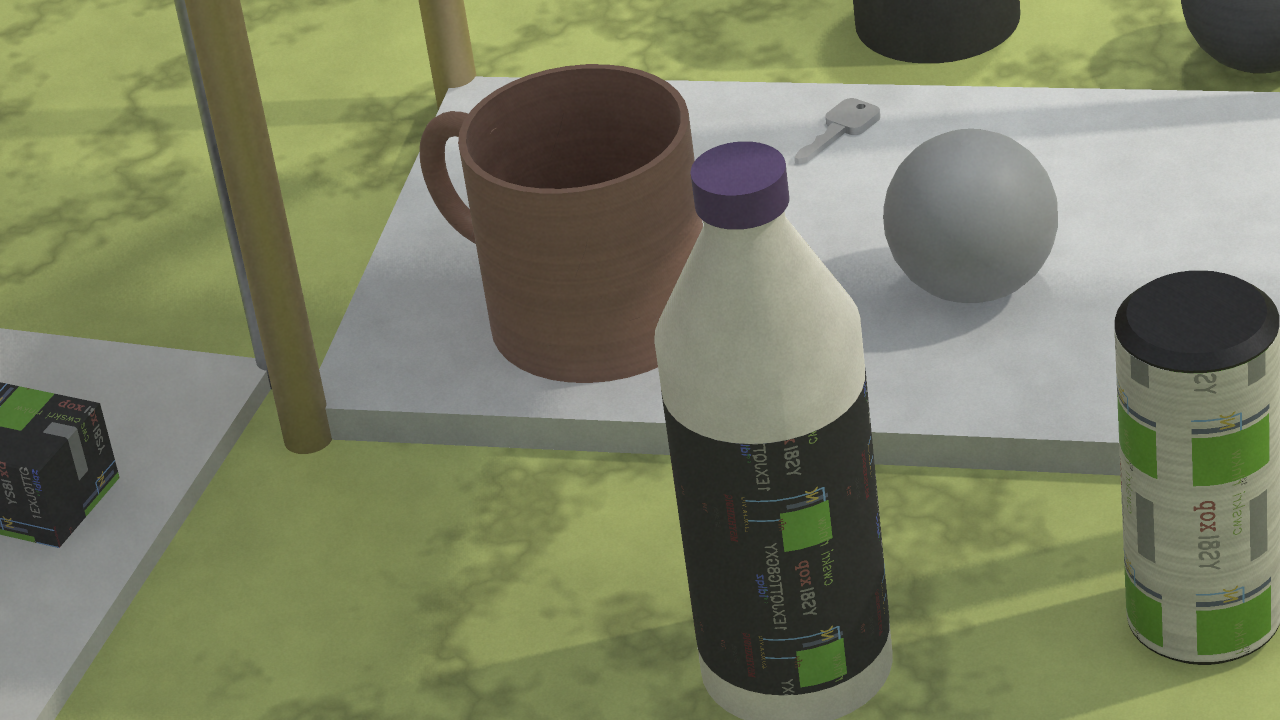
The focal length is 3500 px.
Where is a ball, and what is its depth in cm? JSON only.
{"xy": [970, 216], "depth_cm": 130.4}
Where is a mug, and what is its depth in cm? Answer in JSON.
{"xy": [576, 245], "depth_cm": 129.8}
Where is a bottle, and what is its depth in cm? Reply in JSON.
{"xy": [772, 455], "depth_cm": 112.2}
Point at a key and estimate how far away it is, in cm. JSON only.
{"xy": [840, 123], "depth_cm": 145.3}
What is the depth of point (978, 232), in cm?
130.5
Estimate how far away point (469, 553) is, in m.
1.29
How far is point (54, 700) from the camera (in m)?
1.24
